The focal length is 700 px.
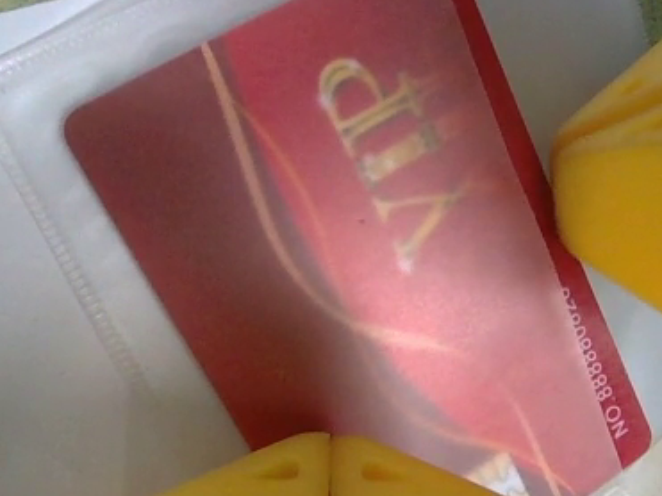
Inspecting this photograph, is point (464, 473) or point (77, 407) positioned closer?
point (77, 407)

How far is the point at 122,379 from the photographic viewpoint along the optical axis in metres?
0.084

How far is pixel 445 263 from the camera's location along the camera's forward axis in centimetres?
9.9

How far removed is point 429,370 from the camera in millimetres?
100

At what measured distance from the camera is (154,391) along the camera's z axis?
0.282 ft

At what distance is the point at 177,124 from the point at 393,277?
35mm

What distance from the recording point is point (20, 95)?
8.0 centimetres

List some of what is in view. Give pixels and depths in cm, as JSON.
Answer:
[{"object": "red plastic VIP card", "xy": [354, 229], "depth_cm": 9.4}]

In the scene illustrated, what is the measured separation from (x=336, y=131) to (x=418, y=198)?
0.049 ft

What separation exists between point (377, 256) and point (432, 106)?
22 mm

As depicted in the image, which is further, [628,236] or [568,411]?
[568,411]

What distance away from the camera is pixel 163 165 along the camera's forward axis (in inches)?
3.34

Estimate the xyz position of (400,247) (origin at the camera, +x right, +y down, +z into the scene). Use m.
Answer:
(0.010, 0.000, 0.097)

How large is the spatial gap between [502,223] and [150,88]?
0.053 m

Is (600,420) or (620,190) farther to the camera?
(600,420)

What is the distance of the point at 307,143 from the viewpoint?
9.0 cm

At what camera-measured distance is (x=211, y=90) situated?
0.086 meters

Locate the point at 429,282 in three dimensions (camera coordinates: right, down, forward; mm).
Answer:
(14, 5, 99)
